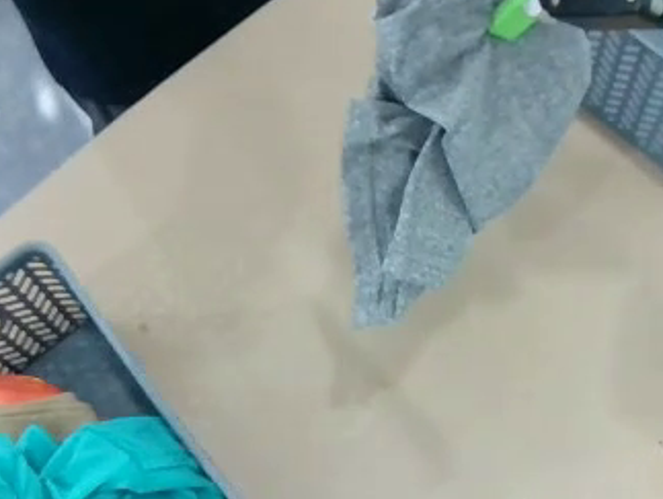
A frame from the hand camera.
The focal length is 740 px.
Question: in the picture how much farther away point x=44, y=1 is than point x=210, y=473
No need to be exact.
Answer: Around 24 cm

Question: in the picture how much farther away point x=251, y=50 is than point x=471, y=385
No need to be exact.
Answer: Around 14 cm

Question: What is the depth value of point x=146, y=167? No need to be exact.
Answer: Around 65 cm

Question: Camera distance of point x=577, y=196? No need to be exact.
Answer: Around 61 cm

Question: Give me the depth of point x=181, y=179. No need to be exact.
Answer: Around 65 cm

Question: How far is point x=471, y=385 to point x=181, y=179? No need to be exact.
Answer: Around 31 cm

Question: Tell me the distance between point x=577, y=196 and point x=251, y=50. No need to be exact.
Answer: Around 33 cm

Question: I want to know how far point x=210, y=473 is from point x=44, y=1. No need to be exact.
Answer: Around 49 cm

